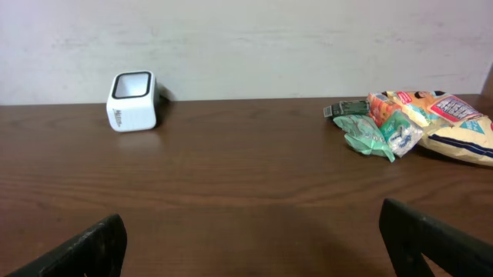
### How far would the fingers have to move in a straight line to touch the pale green wipes pack at x=365, y=139? Answer in a sentence.
From the end effector fingertips to the pale green wipes pack at x=365, y=139 it is 0.355 meters.

